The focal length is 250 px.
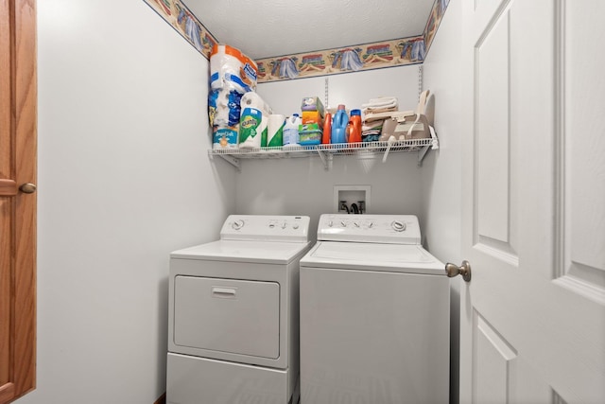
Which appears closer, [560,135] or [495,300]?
[560,135]

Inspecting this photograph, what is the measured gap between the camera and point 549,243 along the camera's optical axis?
0.47 m

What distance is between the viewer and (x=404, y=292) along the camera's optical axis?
1.14 m

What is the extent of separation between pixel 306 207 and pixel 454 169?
3.95 feet

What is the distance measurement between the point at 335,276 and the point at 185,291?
83 cm

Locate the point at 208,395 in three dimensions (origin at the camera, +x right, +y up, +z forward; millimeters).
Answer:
(-508, -1046, 1335)

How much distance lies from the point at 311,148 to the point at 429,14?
3.94 ft

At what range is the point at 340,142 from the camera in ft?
5.78

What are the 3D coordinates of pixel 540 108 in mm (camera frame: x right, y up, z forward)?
(469, 185, 488)

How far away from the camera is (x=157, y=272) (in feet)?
4.70

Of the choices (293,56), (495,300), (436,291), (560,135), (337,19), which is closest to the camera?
(560,135)

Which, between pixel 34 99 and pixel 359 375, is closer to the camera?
pixel 34 99

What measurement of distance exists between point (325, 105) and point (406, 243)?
1310 mm

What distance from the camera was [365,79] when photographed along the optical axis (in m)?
2.06

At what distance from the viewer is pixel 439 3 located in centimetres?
150

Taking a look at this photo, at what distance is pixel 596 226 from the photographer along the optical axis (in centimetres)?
38

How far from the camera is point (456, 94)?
1.20 meters

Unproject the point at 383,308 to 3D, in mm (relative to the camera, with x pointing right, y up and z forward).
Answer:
(380, -502, 1161)

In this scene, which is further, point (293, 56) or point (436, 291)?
point (293, 56)

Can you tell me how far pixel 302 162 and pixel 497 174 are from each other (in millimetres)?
1647

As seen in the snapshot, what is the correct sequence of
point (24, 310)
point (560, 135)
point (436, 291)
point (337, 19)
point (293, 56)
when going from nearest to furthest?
point (560, 135) < point (24, 310) < point (436, 291) < point (337, 19) < point (293, 56)

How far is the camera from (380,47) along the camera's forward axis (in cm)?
202

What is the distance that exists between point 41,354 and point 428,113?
91.4 inches
